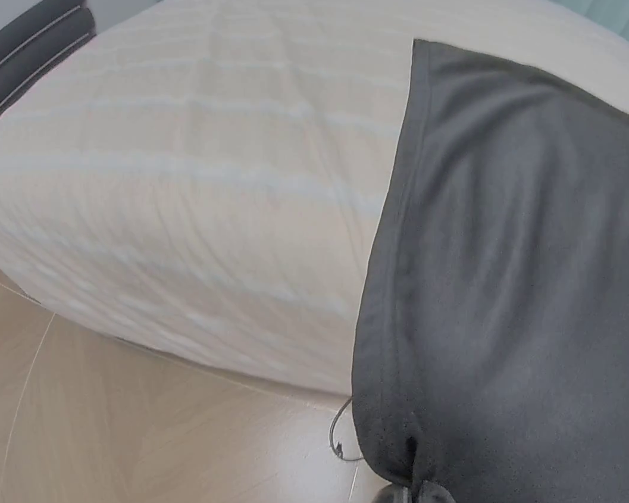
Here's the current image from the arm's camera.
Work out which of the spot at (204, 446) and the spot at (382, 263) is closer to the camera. the spot at (382, 263)
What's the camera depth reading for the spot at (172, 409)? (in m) approximately 0.521 m
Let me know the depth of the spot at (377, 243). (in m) approximately 0.179 m
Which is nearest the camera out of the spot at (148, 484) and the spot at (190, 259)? the spot at (190, 259)
